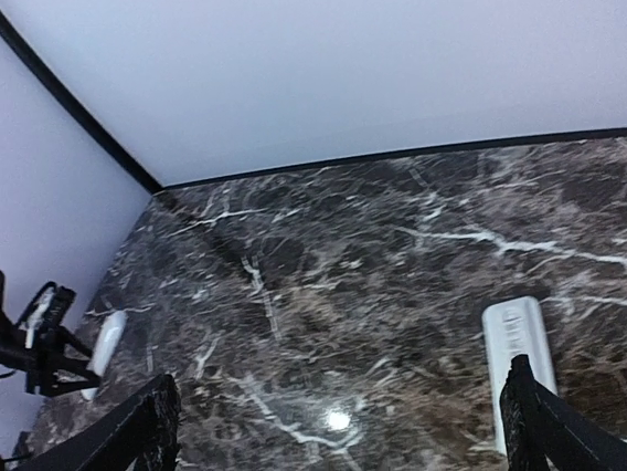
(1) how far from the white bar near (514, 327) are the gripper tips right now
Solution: Looks like 0.239 m.
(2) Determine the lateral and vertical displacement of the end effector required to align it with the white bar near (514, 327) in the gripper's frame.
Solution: You'd move 0.144 m right and 0.122 m down.
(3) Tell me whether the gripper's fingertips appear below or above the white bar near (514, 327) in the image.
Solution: In the image, the gripper's fingertips are below the white bar near (514, 327).
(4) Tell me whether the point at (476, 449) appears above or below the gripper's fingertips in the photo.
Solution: The point at (476, 449) appears below the gripper's fingertips in the photo.
